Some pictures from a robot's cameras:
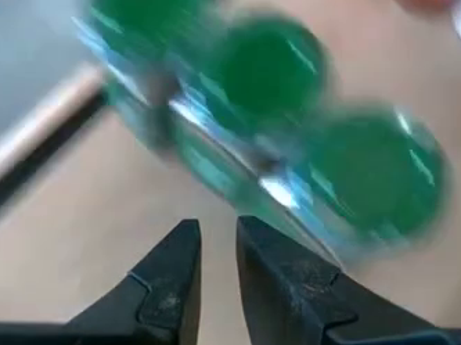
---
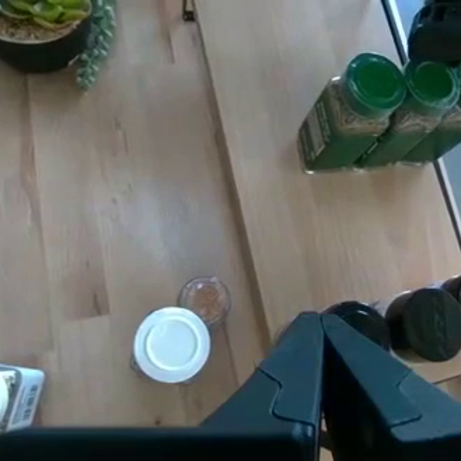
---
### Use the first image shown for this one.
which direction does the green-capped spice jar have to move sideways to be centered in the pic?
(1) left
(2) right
(2)

